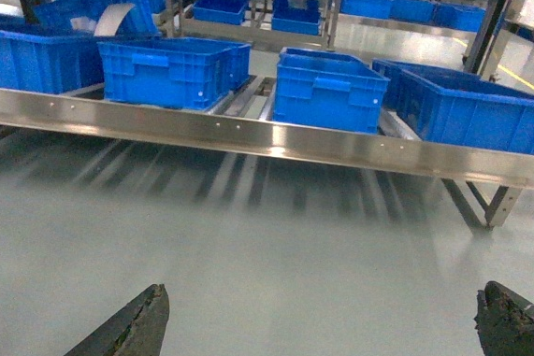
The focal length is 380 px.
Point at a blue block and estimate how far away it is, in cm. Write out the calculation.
Location: (326, 90)
Edges: (277, 83), (383, 97)
Span in pixels = sqrt((383 - 277)^2 + (97 - 83)^2) = 107 px
Actual span ≈ 30.2 cm
Depth = focal length * actual span / span in pixels = 380 * 30.2 / 107 = 107.3 cm
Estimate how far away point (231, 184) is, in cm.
145.6
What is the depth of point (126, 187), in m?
1.376
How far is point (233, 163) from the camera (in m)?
1.603
